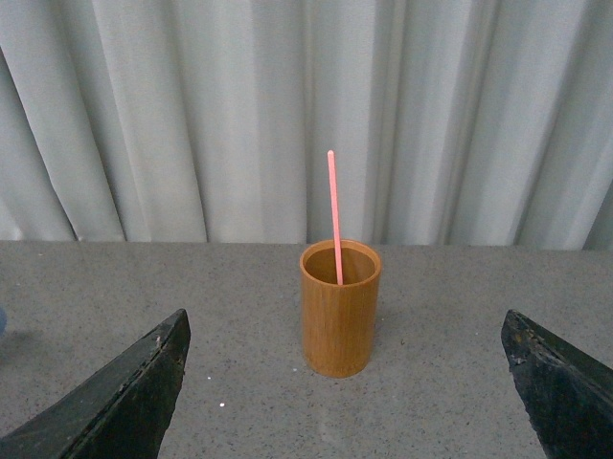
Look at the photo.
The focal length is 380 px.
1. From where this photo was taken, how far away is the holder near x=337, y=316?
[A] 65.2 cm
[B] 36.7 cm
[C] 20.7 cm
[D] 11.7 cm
[B]
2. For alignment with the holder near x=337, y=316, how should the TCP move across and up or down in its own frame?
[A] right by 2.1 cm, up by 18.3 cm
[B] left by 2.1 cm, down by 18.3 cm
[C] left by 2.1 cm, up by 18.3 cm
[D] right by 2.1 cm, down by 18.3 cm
[D]
